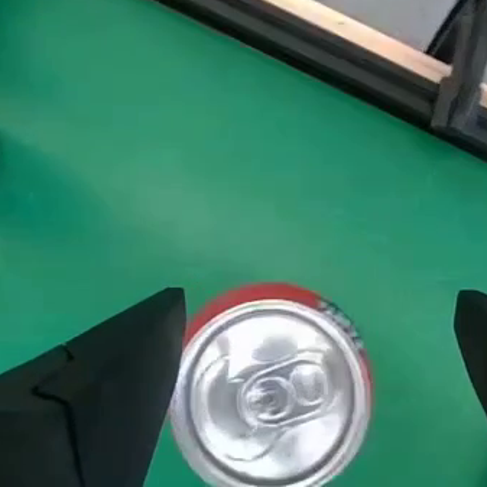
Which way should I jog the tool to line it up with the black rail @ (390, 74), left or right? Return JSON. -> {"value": "right"}
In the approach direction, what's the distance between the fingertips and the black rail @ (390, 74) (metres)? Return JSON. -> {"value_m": 0.187}
